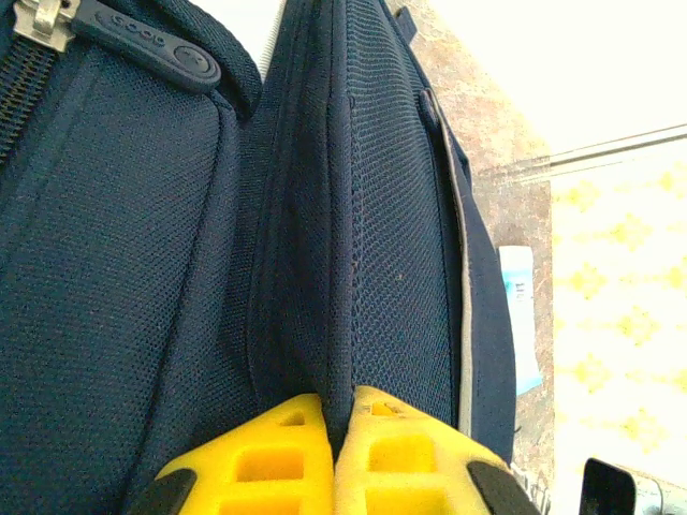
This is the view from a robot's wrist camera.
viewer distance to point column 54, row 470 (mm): 76
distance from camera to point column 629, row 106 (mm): 570
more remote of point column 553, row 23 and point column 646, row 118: point column 646, row 118
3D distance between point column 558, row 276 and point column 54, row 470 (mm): 747
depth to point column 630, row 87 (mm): 533
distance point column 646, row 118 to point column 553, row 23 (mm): 265
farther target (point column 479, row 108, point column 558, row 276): point column 558, row 276
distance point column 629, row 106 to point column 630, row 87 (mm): 46
